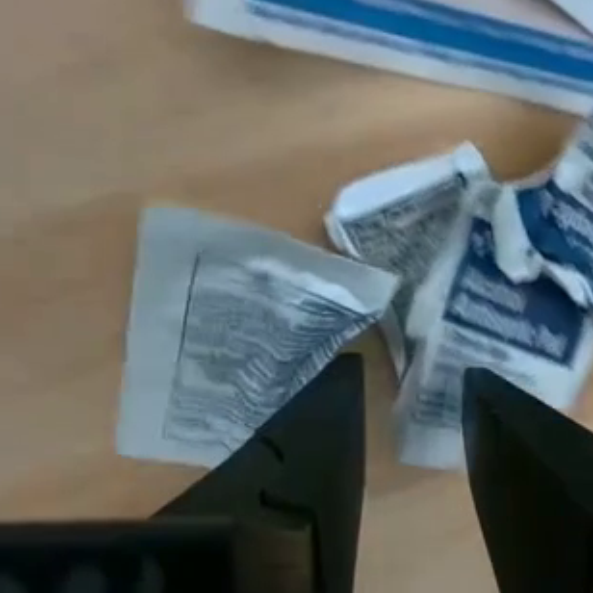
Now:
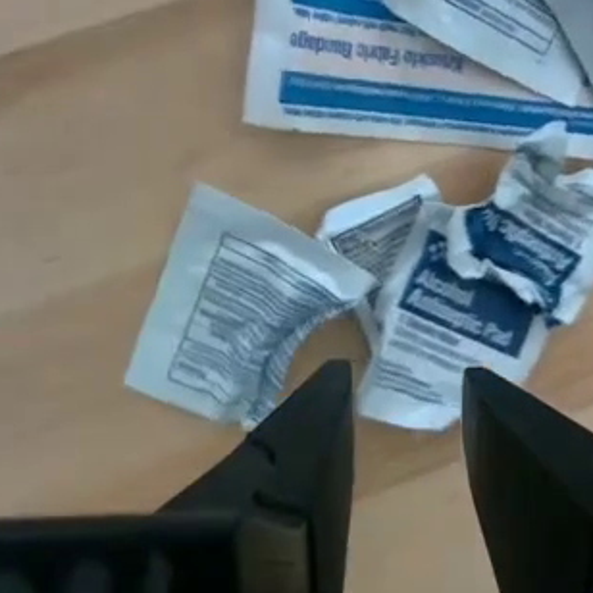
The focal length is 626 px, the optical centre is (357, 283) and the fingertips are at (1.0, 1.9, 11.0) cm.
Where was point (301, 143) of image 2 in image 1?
[273, 63]
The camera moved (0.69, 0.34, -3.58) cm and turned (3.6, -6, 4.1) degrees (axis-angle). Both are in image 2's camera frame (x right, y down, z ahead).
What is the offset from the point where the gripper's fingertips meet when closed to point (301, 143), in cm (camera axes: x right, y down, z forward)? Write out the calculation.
In image 1: (273, 63)
Lens distortion: small
Corrected for the turn = (273, 63) rotated by (-3.6, 6, -4.1) degrees = (326, 112)
Disparity in y = 112 - 143 = -31 px
Pixels from centre = 112 - 283 = -171 px
Depth = (focal length × move down - pixels from centre × move ahead) / disparity = (626 × 0.34 - (-171) × (-3.58)) / (-31) = (212.84 - 612.18) / (-31) = -399.34 / (-31) = 12.9 cm
Right of the camera = (x - centre x) × depth / focal length = (301 - 357) × 12.9 / 626 = -1.2 cm
Down from the camera = (y - centre y) × depth / focal length = (143 - 283) × 12.9 / 626 = -2.9 cm
From the fingertips = (right, down, depth) - fingertips = (-1.2, -2.9, 12.9) - (1.0, 1.9, 11.0) = (-2.2, -4.8, 1.9) cm
Would the fingertips close on that exact spot? no
